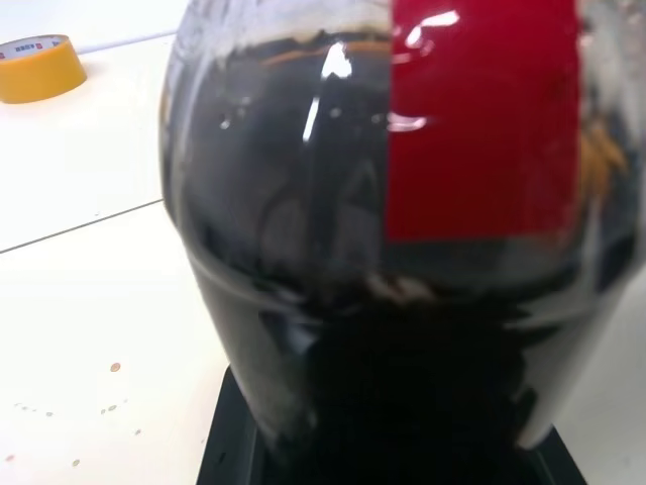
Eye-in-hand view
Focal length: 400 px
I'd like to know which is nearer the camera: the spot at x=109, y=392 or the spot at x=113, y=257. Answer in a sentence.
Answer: Of the spot at x=109, y=392 and the spot at x=113, y=257, nearest the camera position is the spot at x=109, y=392.
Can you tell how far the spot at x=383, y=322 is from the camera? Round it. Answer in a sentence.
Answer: Along the camera's viewing axis, the spot at x=383, y=322 is 9cm out.
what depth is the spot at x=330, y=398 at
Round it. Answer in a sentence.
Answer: The camera sees the spot at x=330, y=398 at a depth of 9cm.
